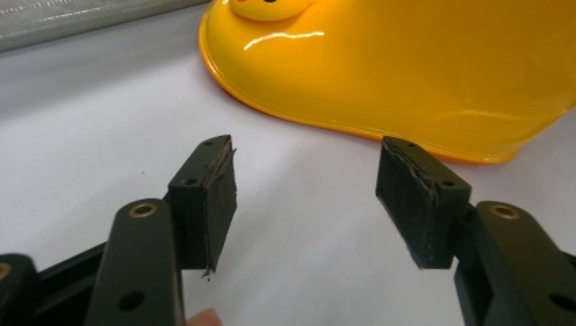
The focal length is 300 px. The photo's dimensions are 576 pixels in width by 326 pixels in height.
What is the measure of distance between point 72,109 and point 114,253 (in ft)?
0.427

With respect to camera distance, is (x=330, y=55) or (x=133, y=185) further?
(x=330, y=55)

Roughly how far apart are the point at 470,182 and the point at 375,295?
0.104 metres

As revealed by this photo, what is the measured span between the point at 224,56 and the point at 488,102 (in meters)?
0.151

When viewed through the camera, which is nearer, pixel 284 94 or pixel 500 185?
pixel 284 94

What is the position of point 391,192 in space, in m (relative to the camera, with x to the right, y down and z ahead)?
(0.036, 0.010, 0.102)

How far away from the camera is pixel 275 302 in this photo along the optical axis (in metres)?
0.126

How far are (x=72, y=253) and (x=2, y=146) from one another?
64 millimetres

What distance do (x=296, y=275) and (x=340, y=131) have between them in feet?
0.294

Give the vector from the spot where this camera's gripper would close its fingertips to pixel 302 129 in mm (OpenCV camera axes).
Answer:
(4, -16, 70)

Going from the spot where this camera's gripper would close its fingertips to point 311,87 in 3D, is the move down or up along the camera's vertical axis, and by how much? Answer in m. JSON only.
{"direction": "up", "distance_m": 0.039}

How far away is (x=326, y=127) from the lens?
18.0 centimetres

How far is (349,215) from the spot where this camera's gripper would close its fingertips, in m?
0.064

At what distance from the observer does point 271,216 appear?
14.6cm

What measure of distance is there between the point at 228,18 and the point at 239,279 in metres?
0.140

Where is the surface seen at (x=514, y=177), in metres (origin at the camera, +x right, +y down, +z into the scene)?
(0.154, 0.010, 0.200)

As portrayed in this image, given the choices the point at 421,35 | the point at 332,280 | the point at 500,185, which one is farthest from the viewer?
the point at 500,185

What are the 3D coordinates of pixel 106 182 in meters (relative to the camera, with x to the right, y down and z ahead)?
(-0.084, 0.009, 0.136)

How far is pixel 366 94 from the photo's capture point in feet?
0.562

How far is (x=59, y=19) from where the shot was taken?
0.170 m

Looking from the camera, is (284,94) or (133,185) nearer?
(133,185)

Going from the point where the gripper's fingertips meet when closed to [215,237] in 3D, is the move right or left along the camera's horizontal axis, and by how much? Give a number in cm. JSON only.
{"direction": "left", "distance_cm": 2.5}

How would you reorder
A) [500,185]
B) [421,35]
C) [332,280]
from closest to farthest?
1. [332,280]
2. [421,35]
3. [500,185]

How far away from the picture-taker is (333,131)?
18.3 centimetres

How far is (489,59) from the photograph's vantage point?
0.151 m

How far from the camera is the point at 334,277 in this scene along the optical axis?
0.137 metres

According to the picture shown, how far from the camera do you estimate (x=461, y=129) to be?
0.171 meters
